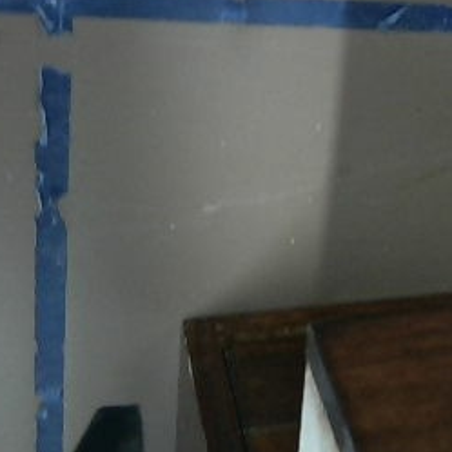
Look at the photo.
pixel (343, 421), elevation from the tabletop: 8.9 cm
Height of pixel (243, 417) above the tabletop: 5.1 cm
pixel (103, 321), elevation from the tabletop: 0.0 cm
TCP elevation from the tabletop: 13.4 cm
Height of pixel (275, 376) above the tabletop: 3.5 cm
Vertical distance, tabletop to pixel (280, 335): 1.5 cm
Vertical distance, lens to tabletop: 23.7 cm
